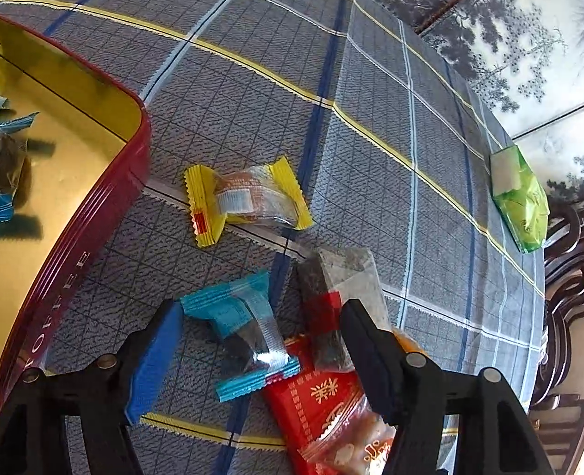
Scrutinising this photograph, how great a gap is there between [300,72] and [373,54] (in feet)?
0.39

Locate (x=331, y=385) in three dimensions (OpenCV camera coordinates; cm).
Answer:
(2.3, 8.1, 14.0)

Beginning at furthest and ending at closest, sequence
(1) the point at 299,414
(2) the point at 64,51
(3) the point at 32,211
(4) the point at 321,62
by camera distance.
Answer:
(4) the point at 321,62 > (1) the point at 299,414 > (3) the point at 32,211 > (2) the point at 64,51

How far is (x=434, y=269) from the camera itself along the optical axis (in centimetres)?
21.8

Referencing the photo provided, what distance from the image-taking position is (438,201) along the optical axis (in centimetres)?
23.9

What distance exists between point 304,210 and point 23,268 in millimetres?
147

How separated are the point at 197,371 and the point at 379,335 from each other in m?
0.09

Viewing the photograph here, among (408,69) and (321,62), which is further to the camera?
(408,69)

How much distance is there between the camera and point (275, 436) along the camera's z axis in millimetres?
132

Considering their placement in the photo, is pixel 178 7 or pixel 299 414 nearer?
pixel 299 414

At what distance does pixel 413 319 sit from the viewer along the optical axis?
196 mm

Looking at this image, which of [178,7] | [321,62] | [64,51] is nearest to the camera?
[64,51]

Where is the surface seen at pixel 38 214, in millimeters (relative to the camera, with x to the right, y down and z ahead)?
(-122, -10, 97)

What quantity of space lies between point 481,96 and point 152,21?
74.8 cm

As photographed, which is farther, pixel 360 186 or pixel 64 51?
pixel 360 186

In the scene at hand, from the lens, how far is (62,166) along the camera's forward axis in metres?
0.11

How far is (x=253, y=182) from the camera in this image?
129 millimetres

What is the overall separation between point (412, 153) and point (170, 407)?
26.0 centimetres

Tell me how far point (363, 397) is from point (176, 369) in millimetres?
105

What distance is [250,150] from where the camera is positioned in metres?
0.16

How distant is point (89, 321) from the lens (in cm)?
10.2

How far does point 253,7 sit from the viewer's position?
0.19 meters

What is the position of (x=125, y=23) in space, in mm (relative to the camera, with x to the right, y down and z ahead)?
(-112, -152, 132)
